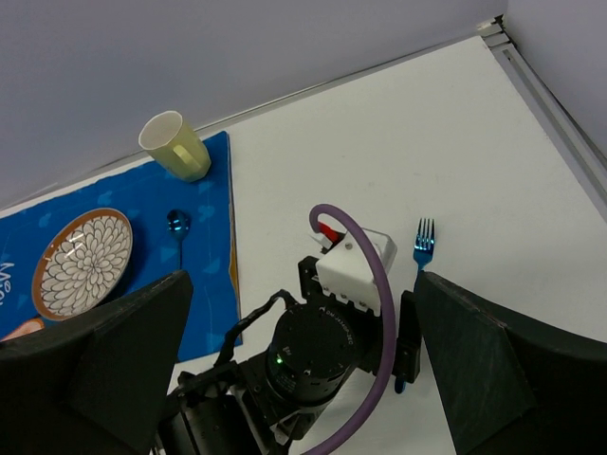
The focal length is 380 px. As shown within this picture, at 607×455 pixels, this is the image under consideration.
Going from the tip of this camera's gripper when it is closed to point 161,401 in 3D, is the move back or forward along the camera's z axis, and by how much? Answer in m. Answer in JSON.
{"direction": "back", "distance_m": 0.029}

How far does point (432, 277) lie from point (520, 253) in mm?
376

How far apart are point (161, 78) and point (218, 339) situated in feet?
1.522

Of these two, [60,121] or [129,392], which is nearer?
[129,392]

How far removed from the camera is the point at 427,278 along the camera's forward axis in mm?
134

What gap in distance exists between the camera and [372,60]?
2.241 ft

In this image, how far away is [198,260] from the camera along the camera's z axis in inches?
23.17

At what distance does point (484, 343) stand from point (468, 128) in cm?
52.6

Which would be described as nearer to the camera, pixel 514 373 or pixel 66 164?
pixel 514 373

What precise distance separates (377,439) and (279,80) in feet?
1.951

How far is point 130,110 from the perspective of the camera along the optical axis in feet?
2.320

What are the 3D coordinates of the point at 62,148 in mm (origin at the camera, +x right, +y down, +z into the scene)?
(-491, -161, 763)

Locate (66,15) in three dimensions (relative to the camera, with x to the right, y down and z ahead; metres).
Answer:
(-0.347, -0.313, 0.549)

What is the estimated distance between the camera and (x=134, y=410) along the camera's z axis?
0.101 m

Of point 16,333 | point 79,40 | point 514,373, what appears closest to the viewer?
point 514,373

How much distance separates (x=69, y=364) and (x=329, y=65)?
69.4 cm

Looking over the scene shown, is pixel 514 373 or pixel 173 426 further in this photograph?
pixel 173 426

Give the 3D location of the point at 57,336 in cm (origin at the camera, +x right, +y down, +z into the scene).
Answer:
(-5.4, 2.4, 8.1)

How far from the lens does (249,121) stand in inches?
28.02

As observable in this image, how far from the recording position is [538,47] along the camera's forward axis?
0.569 m

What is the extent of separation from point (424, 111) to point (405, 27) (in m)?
0.168

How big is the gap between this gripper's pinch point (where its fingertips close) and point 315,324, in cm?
11.4

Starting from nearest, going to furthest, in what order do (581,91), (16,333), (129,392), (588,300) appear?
(129,392), (588,300), (581,91), (16,333)

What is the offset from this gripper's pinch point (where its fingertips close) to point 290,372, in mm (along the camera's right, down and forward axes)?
(-6, 71, 86)

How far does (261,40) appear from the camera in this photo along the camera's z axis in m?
0.623

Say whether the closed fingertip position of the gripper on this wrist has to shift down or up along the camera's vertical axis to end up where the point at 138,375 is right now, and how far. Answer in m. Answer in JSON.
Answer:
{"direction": "down", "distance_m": 0.021}

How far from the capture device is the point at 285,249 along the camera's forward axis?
54.7 centimetres
